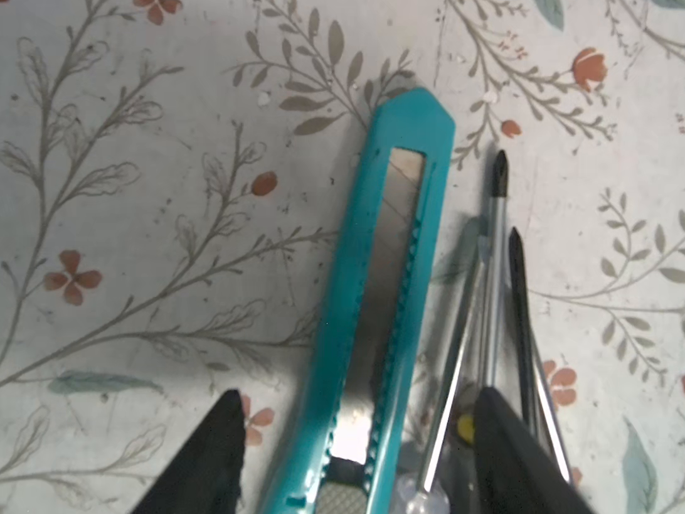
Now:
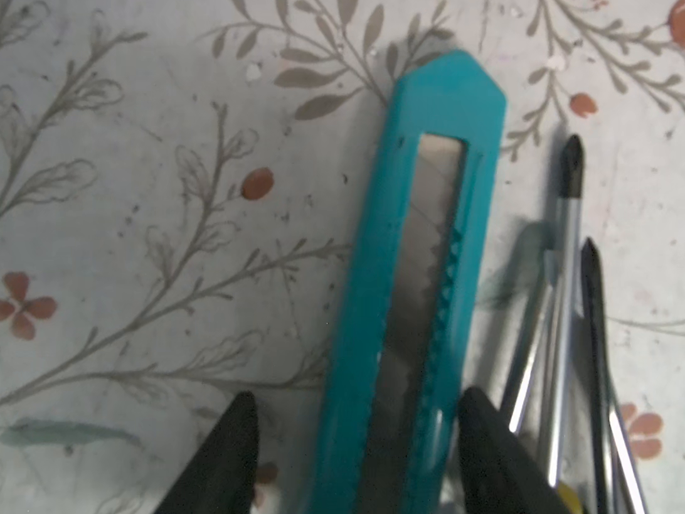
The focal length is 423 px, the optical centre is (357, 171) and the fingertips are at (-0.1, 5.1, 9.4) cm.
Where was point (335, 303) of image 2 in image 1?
[323, 278]
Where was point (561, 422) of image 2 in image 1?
[493, 372]
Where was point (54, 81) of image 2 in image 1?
[110, 102]
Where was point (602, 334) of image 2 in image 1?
[526, 303]
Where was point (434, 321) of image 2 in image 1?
[400, 292]
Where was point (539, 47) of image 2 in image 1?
[478, 85]
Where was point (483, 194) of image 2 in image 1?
[438, 194]
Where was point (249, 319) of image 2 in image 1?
[255, 290]
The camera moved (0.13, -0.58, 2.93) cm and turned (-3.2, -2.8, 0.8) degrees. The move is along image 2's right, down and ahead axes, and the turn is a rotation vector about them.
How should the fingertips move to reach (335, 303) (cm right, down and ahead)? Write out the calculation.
Same point in image 1: (323, 278)
Lens distortion: small
Without the rotation = (323, 278) rotated by (3.2, 2.8, -0.8) degrees = (345, 253)
Parallax in y = 253 - 303 = -50 px
Pixels from centre = 253 - 171 = 82 px
Depth = (focal length * move down - pixels from centre * move ahead) / parallax = (423 * (-0.58) - 82 * 2.93) / (-50) = (-245.34 - 240.26) / (-50) = -485.6 / (-50) = 9.7 cm
Right of the camera: about -0.5 cm
Down from the camera: about 2.8 cm
From the fingertips = (right, down, depth) - fingertips = (-0.5, 2.8, 9.7) - (-0.1, 5.1, 9.4) = (-0.4, -2.3, 0.3) cm
Between the fingers? no
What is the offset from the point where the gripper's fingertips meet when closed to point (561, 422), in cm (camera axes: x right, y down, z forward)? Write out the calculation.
Same point in image 1: (493, 372)
Lens distortion: small
Without the rotation = (493, 372) rotated by (3.2, 2.8, -0.8) degrees = (515, 345)
Parallax in y = 345 - 422 = -77 px
Pixels from centre = 345 - 171 = 174 px
Depth = (focal length * move down - pixels from centre * move ahead) / parallax = (423 * (-0.58) - 174 * 2.93) / (-77) = (-245.34 - 509.82) / (-77) = -755.16 / (-77) = 9.8 cm
Right of the camera: about 4.7 cm
Down from the camera: about 5.4 cm
From the fingertips = (right, down, depth) - fingertips = (4.7, 5.4, 9.8) - (-0.1, 5.1, 9.4) = (4.8, 0.3, 0.4) cm
Between the fingers? maybe
